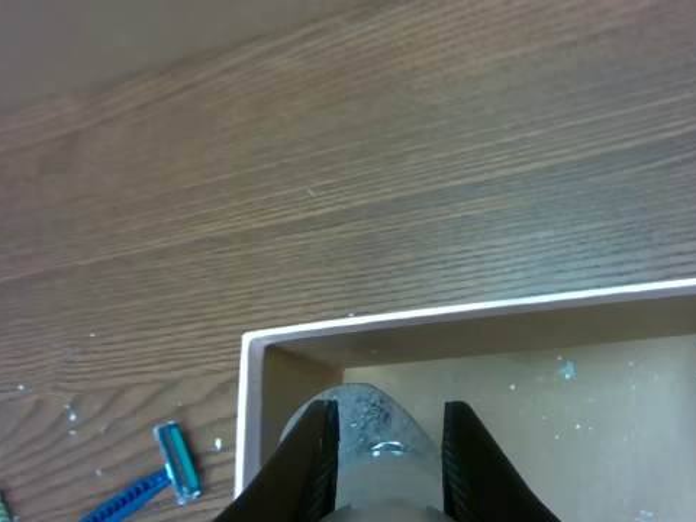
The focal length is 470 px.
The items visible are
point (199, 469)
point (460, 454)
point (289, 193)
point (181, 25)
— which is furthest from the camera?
point (181, 25)

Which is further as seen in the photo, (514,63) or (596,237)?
(514,63)

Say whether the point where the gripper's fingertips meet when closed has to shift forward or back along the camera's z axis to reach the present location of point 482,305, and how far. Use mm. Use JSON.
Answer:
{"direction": "forward", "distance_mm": 56}

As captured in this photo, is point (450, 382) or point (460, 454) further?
point (450, 382)

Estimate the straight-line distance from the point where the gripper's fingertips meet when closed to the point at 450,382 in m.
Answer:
0.151

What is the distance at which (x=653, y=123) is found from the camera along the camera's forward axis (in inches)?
9.77

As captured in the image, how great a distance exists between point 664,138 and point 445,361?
0.566 ft

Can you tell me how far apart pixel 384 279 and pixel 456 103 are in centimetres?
12.2

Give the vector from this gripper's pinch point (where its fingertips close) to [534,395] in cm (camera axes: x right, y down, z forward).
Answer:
(8.3, 3.1, 12.8)

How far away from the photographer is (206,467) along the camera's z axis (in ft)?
0.881

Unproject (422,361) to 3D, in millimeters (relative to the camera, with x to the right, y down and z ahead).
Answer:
(40, 53, 244)

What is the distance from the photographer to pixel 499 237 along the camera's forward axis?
25.7cm

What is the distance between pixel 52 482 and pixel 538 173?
34.1cm

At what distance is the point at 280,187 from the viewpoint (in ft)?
1.034

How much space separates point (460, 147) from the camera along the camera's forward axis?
0.282 meters

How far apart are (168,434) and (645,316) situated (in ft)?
0.806

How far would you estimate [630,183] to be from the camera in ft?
0.796

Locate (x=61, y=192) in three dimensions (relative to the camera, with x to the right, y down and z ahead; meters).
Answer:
(-0.219, -0.053, 0.379)

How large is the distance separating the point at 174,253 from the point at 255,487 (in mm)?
283

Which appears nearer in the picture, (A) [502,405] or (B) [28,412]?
(A) [502,405]

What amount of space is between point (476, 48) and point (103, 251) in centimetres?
29.1

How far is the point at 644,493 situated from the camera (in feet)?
0.650

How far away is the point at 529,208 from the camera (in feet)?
0.840

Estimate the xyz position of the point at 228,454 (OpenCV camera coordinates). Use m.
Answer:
(-0.065, 0.107, 0.266)

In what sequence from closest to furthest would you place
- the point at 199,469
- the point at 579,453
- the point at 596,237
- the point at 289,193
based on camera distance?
the point at 579,453 → the point at 596,237 → the point at 199,469 → the point at 289,193

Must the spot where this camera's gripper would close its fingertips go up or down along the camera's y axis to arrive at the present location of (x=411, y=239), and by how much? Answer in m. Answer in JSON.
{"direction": "up", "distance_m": 0.047}

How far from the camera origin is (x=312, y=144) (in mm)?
319
